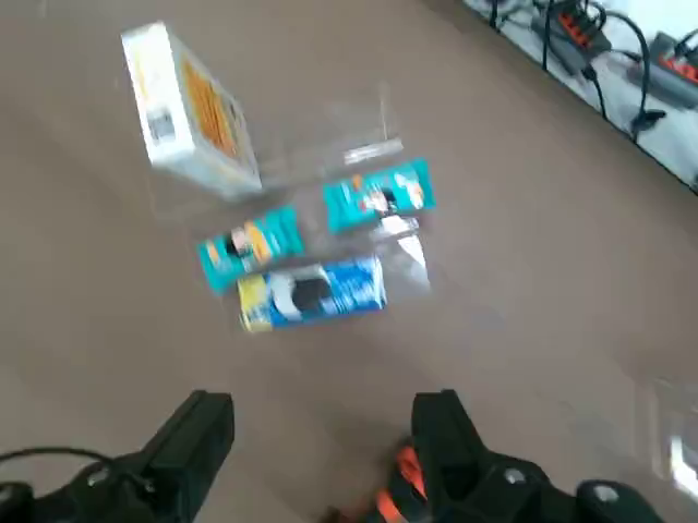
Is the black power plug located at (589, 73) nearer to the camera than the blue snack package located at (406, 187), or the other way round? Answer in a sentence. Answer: The closer one is the blue snack package.
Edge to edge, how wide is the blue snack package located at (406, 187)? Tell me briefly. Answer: Just about 4.9 cm.
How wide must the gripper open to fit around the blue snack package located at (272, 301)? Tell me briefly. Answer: About 6.7 cm, judging by the image.
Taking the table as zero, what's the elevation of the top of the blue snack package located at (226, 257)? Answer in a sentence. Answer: Its top is 13.1 cm up.
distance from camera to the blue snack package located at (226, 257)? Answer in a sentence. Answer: It's roughly 48.7 cm from the lens.
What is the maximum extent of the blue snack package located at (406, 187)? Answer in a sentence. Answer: It measures roughly 12.1 cm.
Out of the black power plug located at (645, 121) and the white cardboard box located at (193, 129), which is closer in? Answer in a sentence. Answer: It's the white cardboard box.
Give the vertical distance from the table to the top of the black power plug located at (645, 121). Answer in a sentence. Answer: It reaches 1.6 cm.
